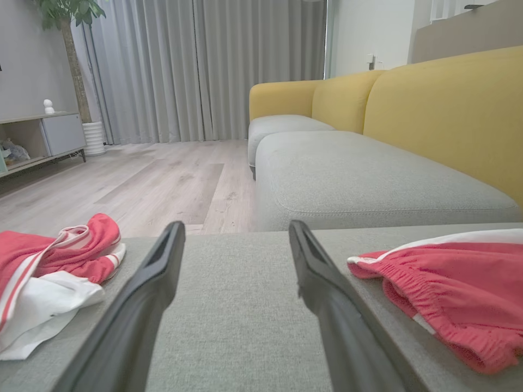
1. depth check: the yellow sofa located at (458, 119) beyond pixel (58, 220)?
no
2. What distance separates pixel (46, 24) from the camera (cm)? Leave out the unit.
243.2
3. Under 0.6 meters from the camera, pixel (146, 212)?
no
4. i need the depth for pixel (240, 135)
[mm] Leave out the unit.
3638
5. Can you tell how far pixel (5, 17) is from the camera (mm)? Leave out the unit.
1990
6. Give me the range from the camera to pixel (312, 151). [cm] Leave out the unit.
96.1
